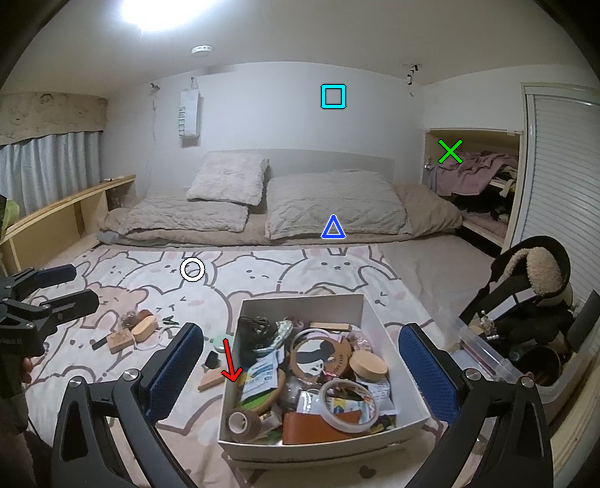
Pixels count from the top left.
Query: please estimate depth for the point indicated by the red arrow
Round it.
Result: 30 cm, roughly.
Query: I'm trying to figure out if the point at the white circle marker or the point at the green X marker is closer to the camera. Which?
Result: The point at the white circle marker, it seems.
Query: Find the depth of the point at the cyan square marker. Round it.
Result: Around 113 cm.
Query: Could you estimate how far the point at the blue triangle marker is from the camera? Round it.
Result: Maybe 102 cm.
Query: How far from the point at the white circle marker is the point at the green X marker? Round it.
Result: approx 174 cm
